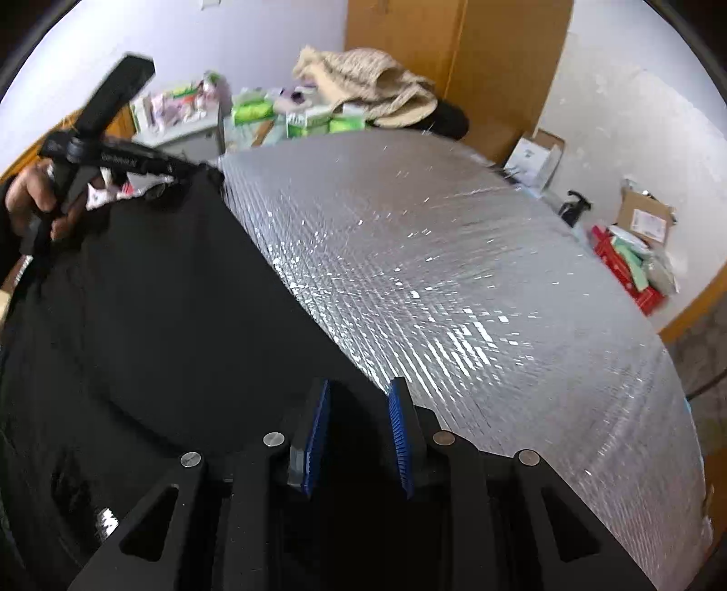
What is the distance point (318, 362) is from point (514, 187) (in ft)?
1.07

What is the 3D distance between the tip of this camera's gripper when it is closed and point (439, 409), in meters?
0.04

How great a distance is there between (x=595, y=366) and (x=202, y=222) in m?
0.32

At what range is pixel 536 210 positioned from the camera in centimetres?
26.8

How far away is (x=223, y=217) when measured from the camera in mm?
188

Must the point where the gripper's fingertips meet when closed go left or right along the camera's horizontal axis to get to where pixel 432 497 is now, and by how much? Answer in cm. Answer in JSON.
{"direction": "right", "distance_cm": 1.8}

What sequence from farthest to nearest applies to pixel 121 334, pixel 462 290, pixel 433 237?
pixel 433 237 > pixel 462 290 > pixel 121 334

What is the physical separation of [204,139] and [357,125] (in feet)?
2.05

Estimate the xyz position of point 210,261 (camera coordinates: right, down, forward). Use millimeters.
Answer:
(-99, -33, 162)

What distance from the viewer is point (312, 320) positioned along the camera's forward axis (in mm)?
147

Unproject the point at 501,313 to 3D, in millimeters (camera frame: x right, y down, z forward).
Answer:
(94, 1, 173)

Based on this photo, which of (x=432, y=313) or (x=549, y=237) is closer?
(x=432, y=313)

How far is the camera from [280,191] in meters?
0.23

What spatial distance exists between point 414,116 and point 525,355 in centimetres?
60.4

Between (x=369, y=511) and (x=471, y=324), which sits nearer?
(x=369, y=511)

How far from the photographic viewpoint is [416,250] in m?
0.20

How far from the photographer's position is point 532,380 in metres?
0.15

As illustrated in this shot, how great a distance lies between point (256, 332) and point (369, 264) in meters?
0.09

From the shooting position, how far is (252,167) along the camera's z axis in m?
0.26

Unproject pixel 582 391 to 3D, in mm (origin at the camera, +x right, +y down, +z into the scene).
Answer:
(153, 55, 145)

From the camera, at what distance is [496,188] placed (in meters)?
0.28

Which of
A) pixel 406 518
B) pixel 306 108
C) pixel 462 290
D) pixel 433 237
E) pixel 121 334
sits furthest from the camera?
pixel 306 108

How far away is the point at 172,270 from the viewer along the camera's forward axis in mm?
154

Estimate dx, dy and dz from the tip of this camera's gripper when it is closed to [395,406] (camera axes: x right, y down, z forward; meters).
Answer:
(0.011, -0.001, -0.028)

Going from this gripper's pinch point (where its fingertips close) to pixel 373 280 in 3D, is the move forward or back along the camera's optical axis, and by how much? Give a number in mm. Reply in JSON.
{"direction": "forward", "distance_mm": 49}

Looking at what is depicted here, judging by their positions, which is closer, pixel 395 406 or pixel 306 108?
pixel 395 406

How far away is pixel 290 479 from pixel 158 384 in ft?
0.33
